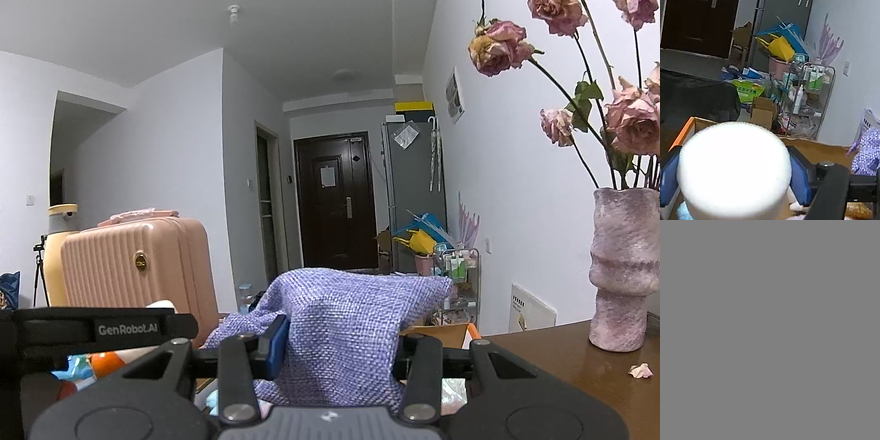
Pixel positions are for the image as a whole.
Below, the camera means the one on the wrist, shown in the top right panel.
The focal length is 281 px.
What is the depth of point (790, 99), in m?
2.082
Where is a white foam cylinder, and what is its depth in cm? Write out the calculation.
Pixel: (734, 170)
Endpoints: (677, 177), (791, 173)
Span in pixels = √((791 - 677)² + (177 - 173)²) = 114 px
True span ≈ 5.1 cm
Distance from the camera = focal length · true span / span in pixels = 281 · 5.1 / 114 = 12.6 cm
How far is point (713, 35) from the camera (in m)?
4.631
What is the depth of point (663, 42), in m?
4.649
